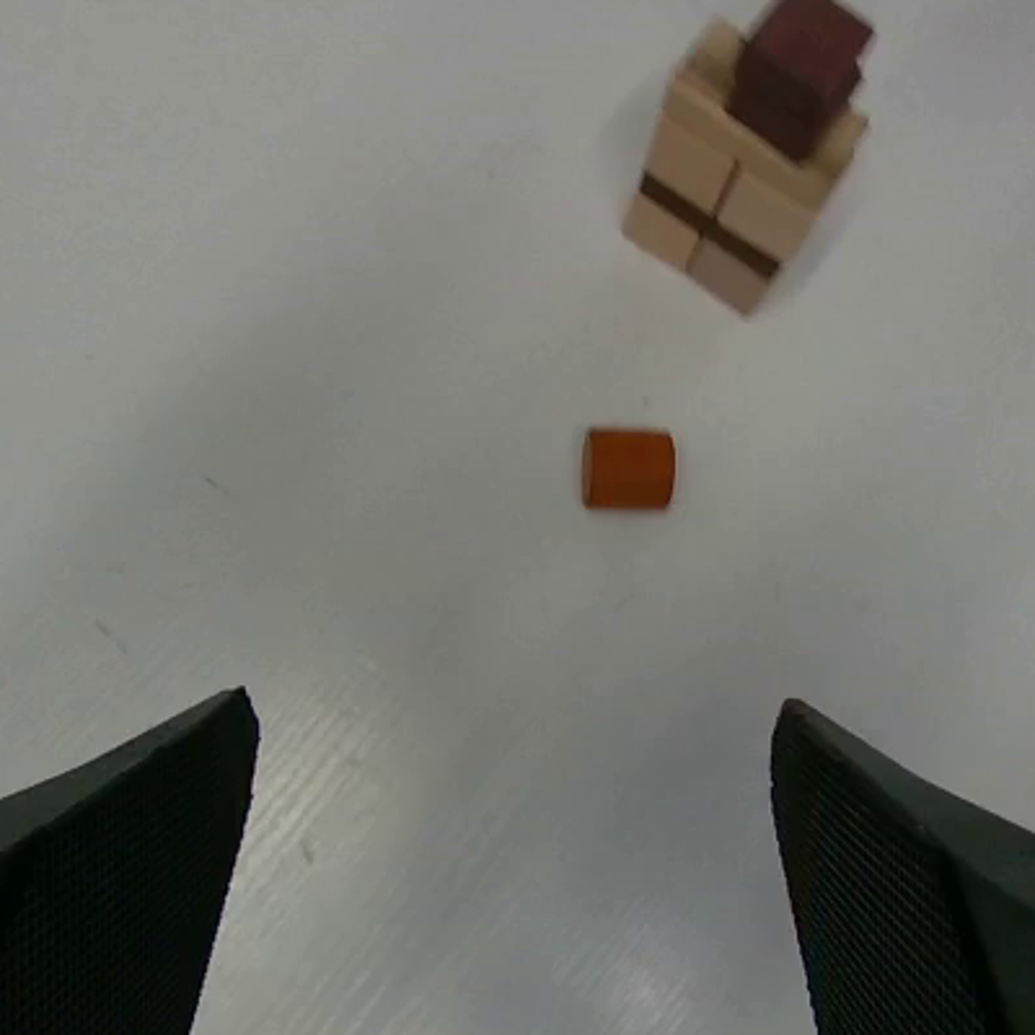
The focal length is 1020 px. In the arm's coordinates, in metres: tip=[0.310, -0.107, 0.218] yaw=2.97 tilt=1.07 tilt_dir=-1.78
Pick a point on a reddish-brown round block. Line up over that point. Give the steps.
Reddish-brown round block: pixel (630, 464)
Spot straight below the gripper: (493, 764)
Offset right in the picture ≈ 0.046 m
Offset up in the picture ≈ 0.103 m
Picture right, in the arm's axes = (cos(yaw), sin(yaw)) = (cos(2.97), sin(2.97)) = (-0.985, 0.171)
Picture up, in the arm's axes = (-sin(yaw), cos(yaw)) = (-0.171, -0.985)
Move = offset right · picture right + offset up · picture up = 0.046 · (-0.985, 0.171) + 0.103 · (-0.171, -0.985) = (-0.063, -0.094) m
New position = tip + move = (0.310, -0.107) + (-0.063, -0.094) = (0.247, -0.201) m
Length of the move = √((-0.063)² + (-0.094)²) = 0.113 m
Lined up to begin with (within 0.02 m)? 0.113 ≥ 0.02, so no
